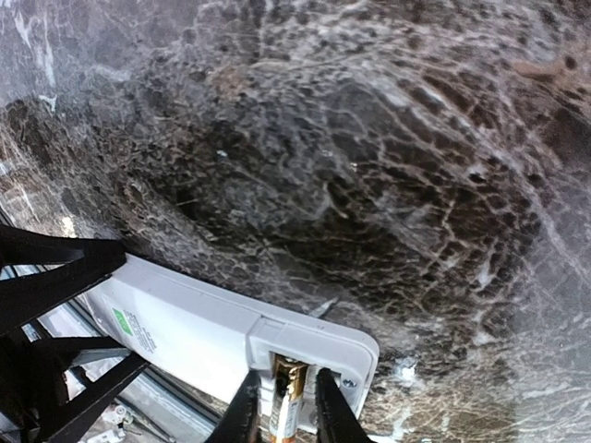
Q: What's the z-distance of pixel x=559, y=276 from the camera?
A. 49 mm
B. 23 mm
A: A. 49 mm
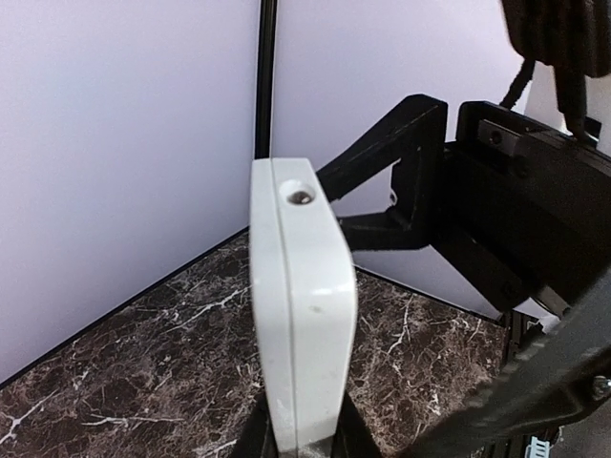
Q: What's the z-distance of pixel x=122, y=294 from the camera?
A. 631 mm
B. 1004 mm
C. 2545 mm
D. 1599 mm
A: A. 631 mm
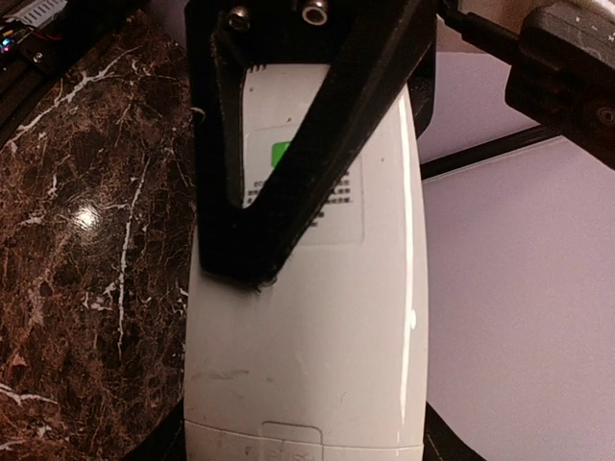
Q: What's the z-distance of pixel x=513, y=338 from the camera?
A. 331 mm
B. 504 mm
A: B. 504 mm
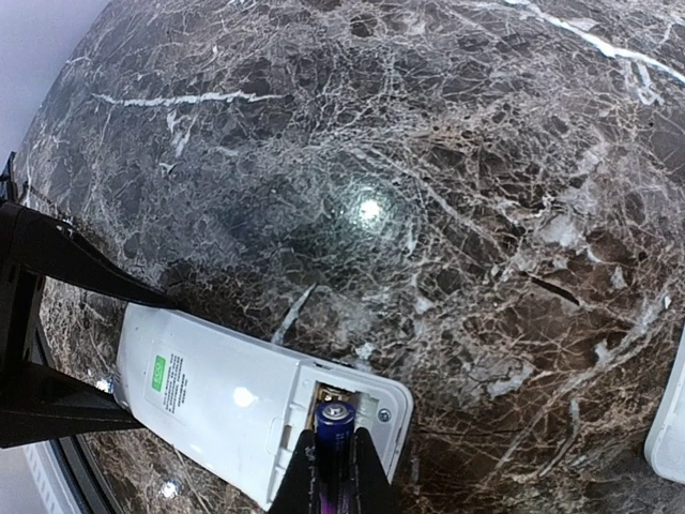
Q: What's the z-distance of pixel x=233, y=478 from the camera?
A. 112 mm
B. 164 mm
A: A. 112 mm
